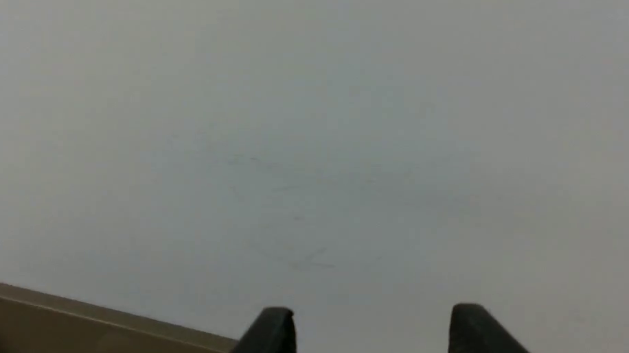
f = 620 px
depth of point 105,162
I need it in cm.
Roughly 42.6 cm from the viewpoint.
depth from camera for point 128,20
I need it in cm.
Roughly 35.3 cm from the viewpoint.
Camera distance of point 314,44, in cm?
About 33.6 cm from the camera.
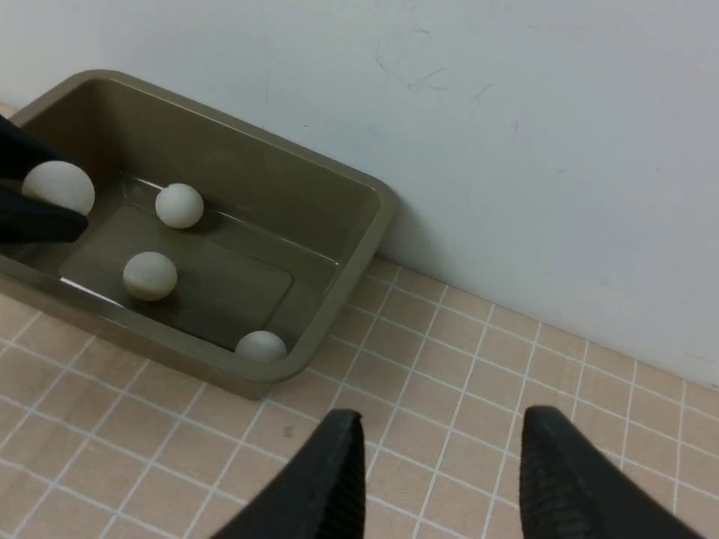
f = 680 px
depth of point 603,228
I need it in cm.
Roughly 55.0 cm from the viewpoint.
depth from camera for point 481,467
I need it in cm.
Roughly 53.5 cm from the viewpoint.
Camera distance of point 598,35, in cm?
About 44.5 cm from the camera.
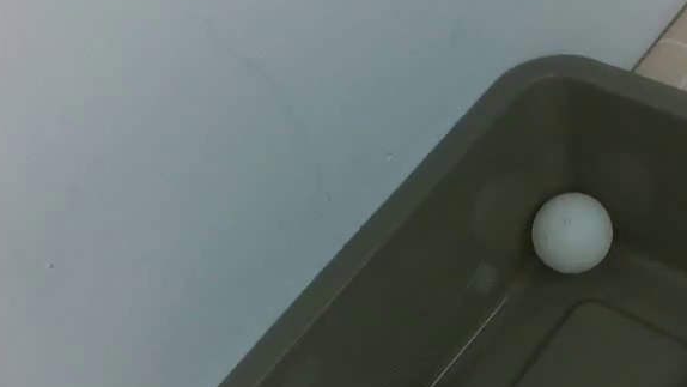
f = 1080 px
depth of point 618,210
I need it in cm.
Roughly 53.5 cm from the viewpoint.
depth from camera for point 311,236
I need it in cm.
Roughly 45.1 cm from the viewpoint.
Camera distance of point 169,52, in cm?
About 35.0 cm from the camera.
